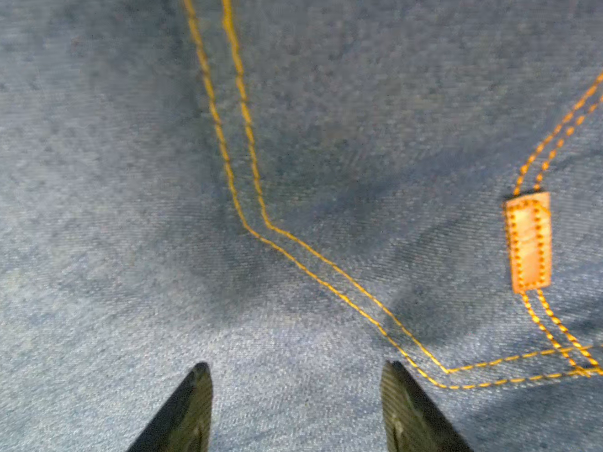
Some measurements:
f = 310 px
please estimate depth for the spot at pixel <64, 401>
approx. 5.0 inches
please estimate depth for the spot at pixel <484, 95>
approx. 2.9 inches
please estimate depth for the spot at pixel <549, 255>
approx. 3.6 inches
